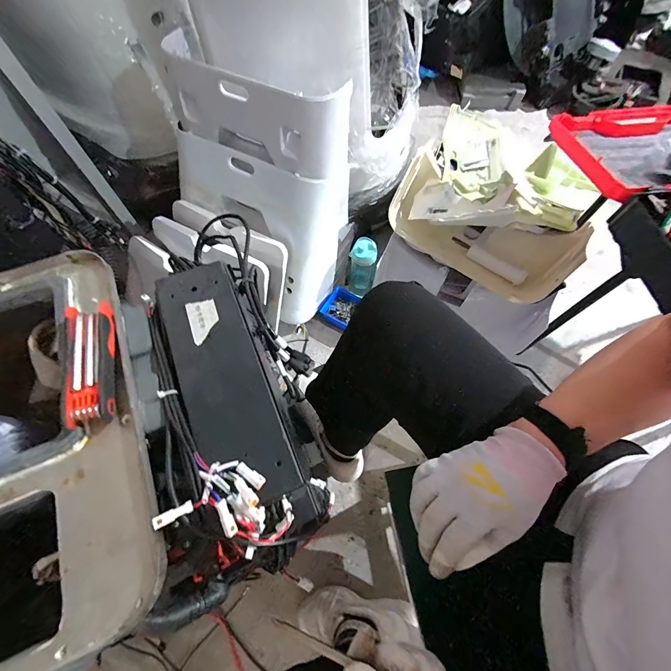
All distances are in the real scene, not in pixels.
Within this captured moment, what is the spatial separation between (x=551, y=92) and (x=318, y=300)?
1.533m

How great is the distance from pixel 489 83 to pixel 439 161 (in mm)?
926

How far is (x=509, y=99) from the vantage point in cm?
148.9

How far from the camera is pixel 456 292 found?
1.049 meters

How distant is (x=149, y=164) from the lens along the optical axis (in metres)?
1.046

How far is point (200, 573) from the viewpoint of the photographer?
0.954 ft

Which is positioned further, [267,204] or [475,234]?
[475,234]

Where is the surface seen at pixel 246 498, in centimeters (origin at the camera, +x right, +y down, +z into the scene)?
(-7.2, 13.1, 25.8)

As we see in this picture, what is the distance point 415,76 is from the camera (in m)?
0.866

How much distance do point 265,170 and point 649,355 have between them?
0.742m

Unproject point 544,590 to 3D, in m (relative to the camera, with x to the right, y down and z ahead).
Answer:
(0.213, 0.260, 0.327)

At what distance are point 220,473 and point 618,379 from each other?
397 millimetres

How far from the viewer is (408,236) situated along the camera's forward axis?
897 mm

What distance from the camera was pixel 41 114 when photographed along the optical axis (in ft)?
2.263

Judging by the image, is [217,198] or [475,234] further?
[475,234]

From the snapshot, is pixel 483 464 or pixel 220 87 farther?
pixel 220 87

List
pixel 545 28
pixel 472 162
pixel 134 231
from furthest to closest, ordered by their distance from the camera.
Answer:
pixel 545 28 > pixel 134 231 > pixel 472 162

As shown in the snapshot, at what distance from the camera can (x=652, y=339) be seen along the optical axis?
315 mm

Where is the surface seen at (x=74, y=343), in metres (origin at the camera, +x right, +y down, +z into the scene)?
(-0.249, 0.008, 0.306)

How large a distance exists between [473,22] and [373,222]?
0.990 m

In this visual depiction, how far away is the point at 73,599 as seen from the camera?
247 mm

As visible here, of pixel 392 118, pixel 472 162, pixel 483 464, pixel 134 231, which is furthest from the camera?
pixel 134 231

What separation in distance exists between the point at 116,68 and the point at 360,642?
1.290 metres
